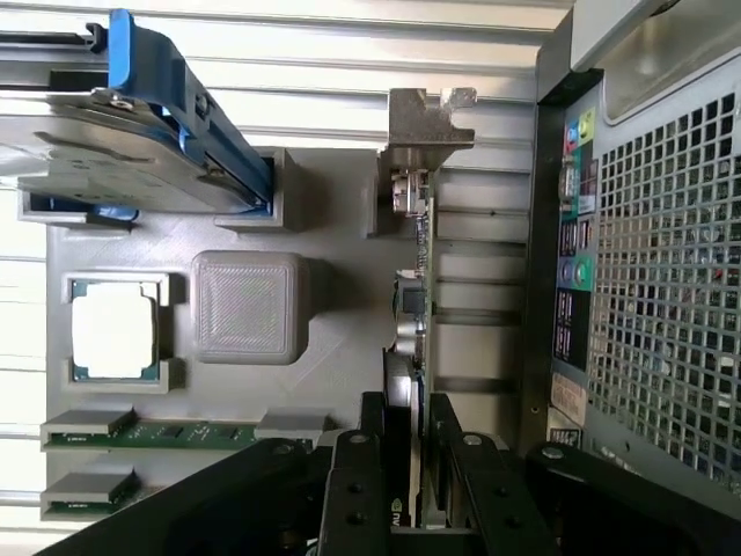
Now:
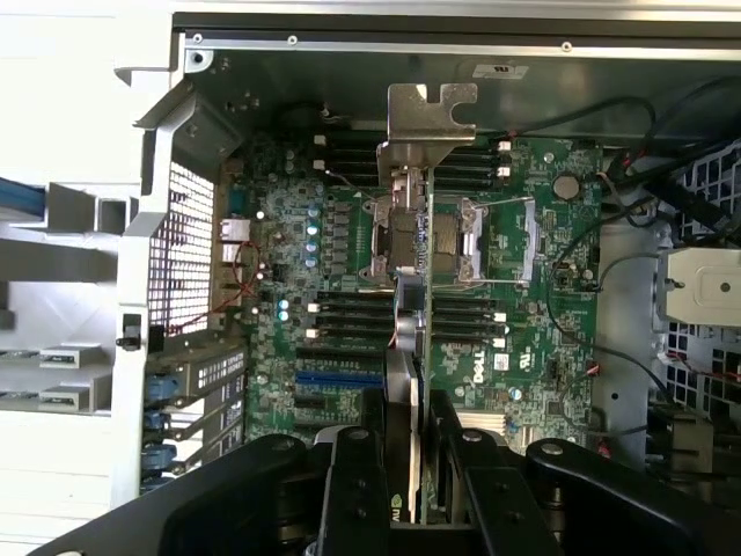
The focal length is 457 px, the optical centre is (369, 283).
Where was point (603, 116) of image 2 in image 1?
out of view
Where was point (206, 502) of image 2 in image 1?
on the gripper
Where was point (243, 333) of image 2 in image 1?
hidden
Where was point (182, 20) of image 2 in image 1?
out of view
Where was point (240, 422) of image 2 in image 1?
hidden
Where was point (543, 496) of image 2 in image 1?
on the gripper
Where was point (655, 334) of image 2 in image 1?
out of view
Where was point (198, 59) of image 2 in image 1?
out of view
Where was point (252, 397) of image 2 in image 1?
hidden
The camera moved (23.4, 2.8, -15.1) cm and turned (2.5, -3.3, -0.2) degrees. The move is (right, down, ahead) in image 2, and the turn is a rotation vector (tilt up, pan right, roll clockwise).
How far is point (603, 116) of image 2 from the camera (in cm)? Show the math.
In image 1: out of view, so can't triangulate
Depth ≈ 31.8 cm
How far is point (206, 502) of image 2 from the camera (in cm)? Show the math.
In image 1: it moves with the camera, so can't triangulate
Depth ≈ 8.2 cm
